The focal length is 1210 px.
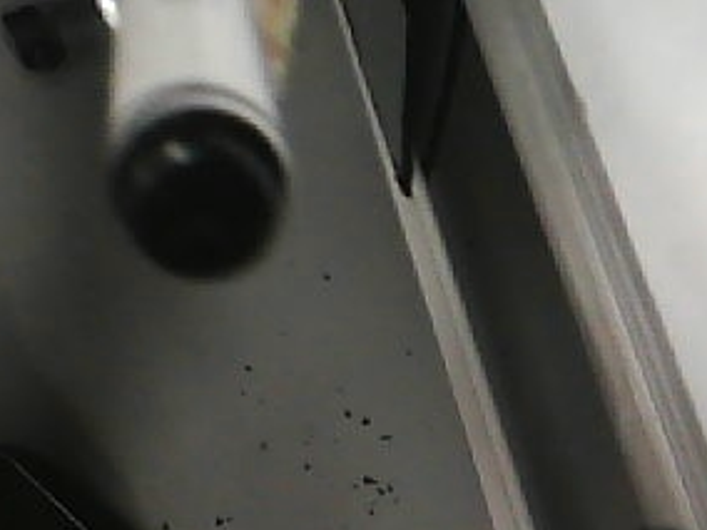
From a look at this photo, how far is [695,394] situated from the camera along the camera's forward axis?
26.1 centimetres

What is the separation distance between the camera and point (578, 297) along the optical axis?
281 millimetres

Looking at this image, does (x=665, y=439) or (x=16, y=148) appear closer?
(x=665, y=439)

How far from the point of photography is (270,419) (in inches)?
43.71

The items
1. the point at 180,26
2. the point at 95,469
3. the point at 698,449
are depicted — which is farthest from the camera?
the point at 95,469

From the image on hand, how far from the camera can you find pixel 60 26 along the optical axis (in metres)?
1.28

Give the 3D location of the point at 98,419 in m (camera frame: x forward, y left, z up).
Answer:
(1.115, 0.230, -0.140)

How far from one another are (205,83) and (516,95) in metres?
0.20

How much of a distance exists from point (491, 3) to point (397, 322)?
2.760ft

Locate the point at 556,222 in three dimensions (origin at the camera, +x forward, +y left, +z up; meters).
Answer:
(0.287, -0.048, 0.010)

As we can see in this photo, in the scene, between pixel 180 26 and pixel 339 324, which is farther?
pixel 339 324

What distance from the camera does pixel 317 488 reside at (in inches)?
42.79

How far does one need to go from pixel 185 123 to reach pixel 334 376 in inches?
40.29

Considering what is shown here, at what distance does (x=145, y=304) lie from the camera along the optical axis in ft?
3.79

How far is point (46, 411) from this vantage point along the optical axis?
112.0cm

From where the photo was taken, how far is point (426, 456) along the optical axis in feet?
3.60

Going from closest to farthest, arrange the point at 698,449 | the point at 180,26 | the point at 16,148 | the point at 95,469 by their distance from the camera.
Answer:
the point at 180,26 < the point at 698,449 < the point at 95,469 < the point at 16,148

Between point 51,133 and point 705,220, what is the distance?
1.04 meters

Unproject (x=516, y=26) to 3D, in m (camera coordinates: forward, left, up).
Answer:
(0.304, -0.041, 0.060)

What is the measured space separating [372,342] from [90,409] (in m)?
0.26

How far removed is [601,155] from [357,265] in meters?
0.88

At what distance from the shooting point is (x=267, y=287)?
45.53 inches

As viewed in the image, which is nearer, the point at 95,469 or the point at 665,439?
the point at 665,439
